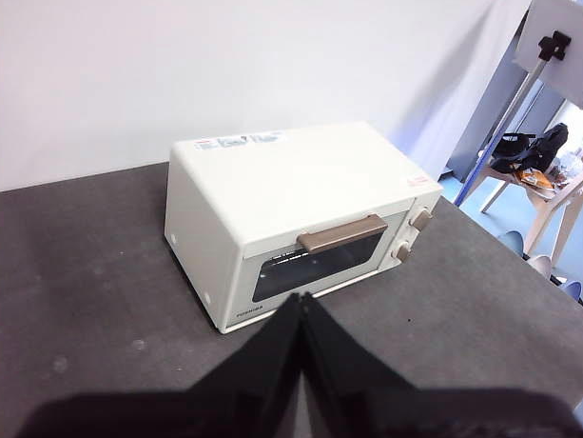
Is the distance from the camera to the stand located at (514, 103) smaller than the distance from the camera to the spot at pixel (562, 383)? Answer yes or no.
No
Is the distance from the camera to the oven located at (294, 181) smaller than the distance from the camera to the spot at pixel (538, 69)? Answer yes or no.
Yes
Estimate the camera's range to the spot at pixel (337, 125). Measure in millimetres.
Roughly 716 mm.
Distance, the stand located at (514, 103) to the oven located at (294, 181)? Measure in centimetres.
Best guess: 90.7 cm.
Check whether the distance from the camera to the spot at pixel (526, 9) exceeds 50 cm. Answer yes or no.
Yes
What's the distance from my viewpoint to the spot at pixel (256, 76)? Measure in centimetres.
Roughly 88.0 cm from the viewpoint.
